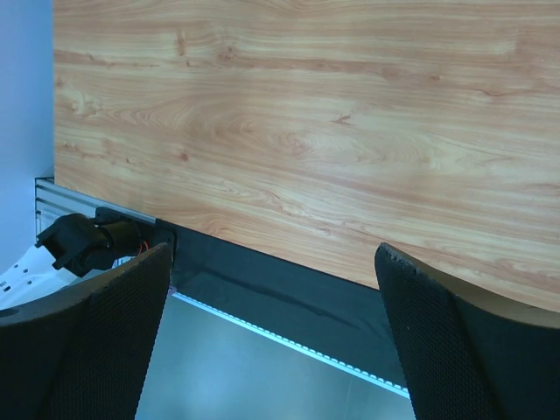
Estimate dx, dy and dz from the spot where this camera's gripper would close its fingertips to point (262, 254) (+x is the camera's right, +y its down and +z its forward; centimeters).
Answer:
(-1.9, 4.7, 35.5)

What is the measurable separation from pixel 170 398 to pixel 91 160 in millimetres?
478

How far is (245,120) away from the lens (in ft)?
1.585

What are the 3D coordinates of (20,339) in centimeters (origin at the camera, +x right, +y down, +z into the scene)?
(-4.8, 2.5, 6.3)

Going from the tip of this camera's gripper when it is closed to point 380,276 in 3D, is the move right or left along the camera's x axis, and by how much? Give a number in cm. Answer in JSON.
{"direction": "right", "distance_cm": 4.8}

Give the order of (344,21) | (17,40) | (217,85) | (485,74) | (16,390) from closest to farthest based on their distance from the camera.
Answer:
(16,390) → (485,74) → (344,21) → (217,85) → (17,40)

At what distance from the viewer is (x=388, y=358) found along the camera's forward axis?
0.437 meters

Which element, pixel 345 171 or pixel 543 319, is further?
pixel 345 171

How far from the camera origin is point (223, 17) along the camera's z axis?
47.4cm

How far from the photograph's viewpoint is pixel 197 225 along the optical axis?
0.552 m

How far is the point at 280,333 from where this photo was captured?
1.658 feet

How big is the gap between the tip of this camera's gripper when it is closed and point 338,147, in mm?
308

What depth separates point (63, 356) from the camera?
0.247ft

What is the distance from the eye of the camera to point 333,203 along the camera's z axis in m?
0.444

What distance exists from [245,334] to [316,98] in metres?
0.370

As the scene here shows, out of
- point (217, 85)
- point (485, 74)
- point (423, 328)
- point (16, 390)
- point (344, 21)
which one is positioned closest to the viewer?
point (16, 390)

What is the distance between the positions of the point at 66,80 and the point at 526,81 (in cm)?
73.6

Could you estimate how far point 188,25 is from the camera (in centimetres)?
50.3

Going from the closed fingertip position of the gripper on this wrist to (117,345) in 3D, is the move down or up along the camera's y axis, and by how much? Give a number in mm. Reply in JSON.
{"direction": "down", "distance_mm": 21}

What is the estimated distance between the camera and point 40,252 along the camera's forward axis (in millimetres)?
475

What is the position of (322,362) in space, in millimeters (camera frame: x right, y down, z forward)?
(66, 220, 480)

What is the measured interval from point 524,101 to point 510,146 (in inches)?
1.80

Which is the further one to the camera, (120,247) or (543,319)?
(120,247)

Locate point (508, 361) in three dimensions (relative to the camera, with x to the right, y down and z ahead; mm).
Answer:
(46, 30, 66)

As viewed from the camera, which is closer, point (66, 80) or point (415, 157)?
point (415, 157)

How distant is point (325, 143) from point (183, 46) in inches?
10.72

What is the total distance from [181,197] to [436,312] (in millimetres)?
507
